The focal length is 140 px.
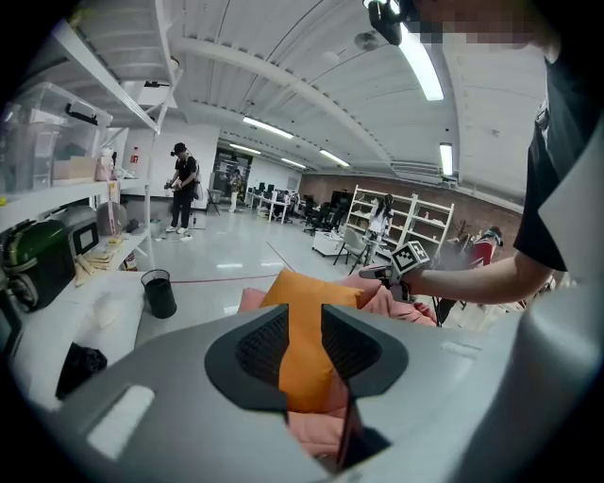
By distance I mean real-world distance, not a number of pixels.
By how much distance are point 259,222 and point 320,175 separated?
320.8cm

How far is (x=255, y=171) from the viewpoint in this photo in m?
5.056

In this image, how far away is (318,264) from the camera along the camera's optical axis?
2550 millimetres

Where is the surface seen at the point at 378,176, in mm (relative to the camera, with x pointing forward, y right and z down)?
(4243, 2472, -1999)

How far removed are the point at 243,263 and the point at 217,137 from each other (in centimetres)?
422.6

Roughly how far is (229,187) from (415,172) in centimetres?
604.5

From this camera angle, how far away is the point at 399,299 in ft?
1.096

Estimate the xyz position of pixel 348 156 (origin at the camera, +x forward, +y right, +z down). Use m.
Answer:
(4.250, 1.456, -2.675)

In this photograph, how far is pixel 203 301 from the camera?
3.705 feet

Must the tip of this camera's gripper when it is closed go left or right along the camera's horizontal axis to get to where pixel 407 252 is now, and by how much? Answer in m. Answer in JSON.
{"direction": "right", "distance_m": 0.255}

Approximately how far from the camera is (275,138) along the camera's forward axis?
13.391ft

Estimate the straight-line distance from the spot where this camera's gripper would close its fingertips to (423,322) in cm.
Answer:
45.6

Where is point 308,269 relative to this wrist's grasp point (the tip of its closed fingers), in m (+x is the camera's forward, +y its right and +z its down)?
(2.181, 0.048, 0.482)

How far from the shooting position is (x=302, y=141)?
3893 mm

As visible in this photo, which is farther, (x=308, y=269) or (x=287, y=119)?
(x=287, y=119)

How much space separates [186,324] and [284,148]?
5.769m

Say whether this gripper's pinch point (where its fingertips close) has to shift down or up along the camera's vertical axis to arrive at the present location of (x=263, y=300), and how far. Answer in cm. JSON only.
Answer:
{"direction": "down", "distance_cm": 23.4}

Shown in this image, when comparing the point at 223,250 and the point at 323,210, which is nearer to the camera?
the point at 223,250

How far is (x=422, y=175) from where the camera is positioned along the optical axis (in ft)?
9.444

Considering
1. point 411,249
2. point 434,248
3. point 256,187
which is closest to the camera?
point 411,249

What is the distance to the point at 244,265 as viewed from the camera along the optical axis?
192.1 centimetres

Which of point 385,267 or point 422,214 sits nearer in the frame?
point 385,267

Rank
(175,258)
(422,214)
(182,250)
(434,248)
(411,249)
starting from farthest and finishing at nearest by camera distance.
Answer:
(422,214) > (434,248) > (182,250) > (175,258) > (411,249)

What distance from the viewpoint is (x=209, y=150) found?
3.491 meters

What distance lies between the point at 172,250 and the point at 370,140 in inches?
169.06

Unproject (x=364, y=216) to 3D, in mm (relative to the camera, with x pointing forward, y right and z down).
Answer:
(4238, 1875, -632)

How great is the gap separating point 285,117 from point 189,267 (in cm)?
354.7
